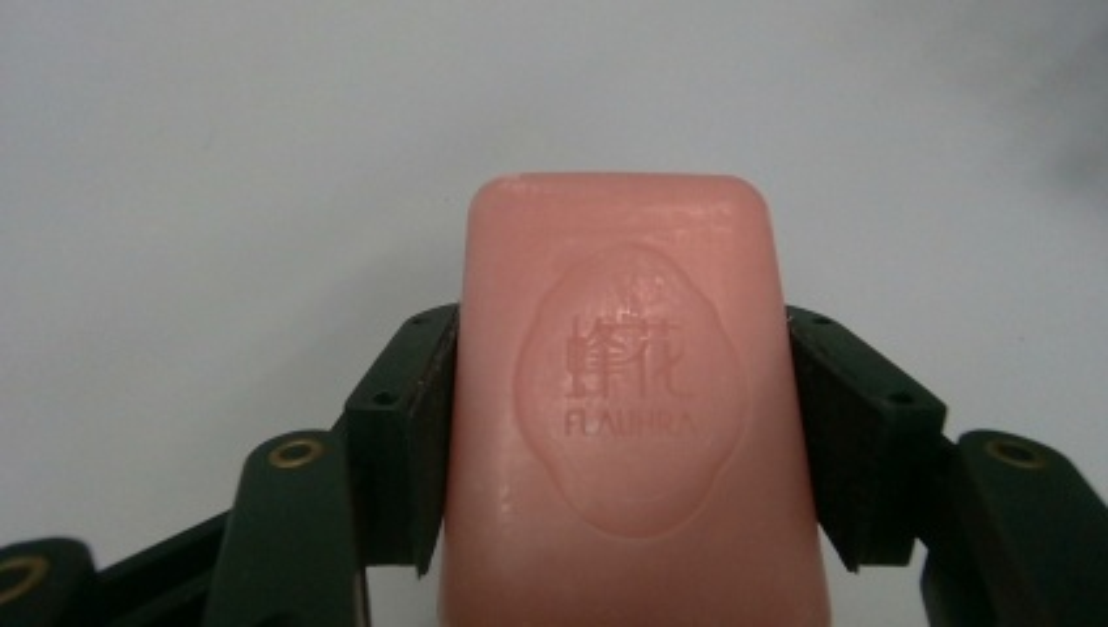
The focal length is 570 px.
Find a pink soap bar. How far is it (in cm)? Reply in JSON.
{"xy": [633, 515], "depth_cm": 7.4}
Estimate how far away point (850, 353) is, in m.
0.080
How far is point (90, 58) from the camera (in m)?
0.195
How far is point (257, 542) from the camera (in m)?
0.053
